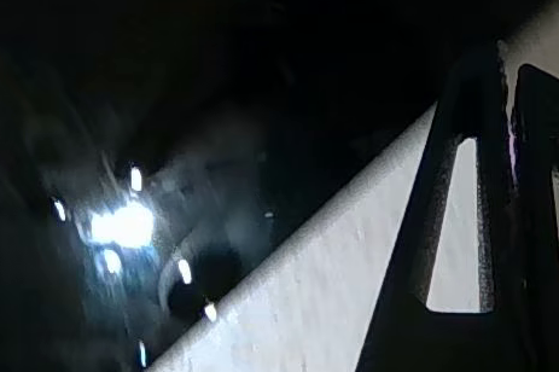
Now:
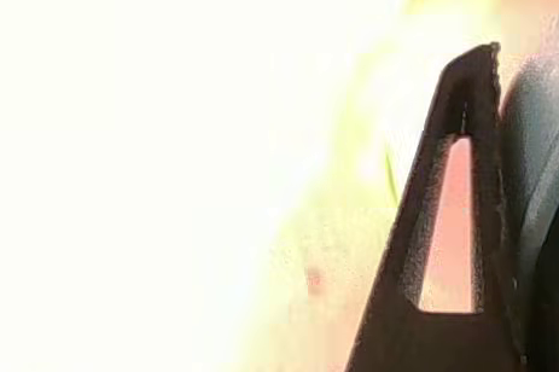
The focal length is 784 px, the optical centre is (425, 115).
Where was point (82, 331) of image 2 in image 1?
out of view
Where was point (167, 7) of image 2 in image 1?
out of view
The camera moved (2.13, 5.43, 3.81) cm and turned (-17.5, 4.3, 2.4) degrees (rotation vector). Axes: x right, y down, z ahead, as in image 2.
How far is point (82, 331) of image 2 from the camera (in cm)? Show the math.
Same point in image 1: out of view, so can't triangulate
Depth ≈ 29.1 cm
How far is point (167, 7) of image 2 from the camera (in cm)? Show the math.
Same point in image 1: out of view, so can't triangulate
Depth ≈ 24.4 cm
